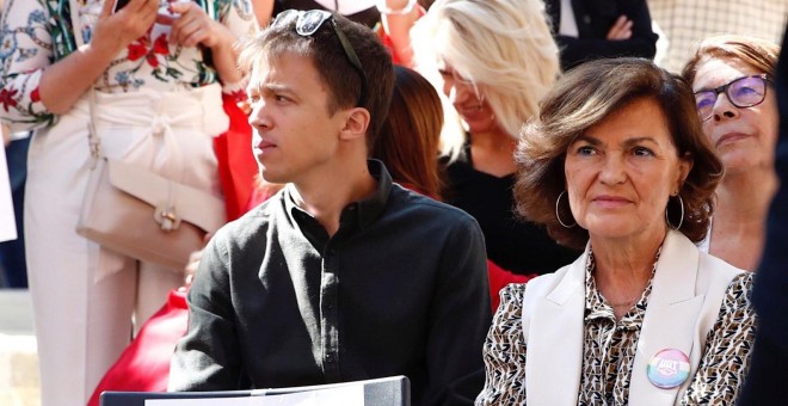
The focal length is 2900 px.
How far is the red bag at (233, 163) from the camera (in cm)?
863.3
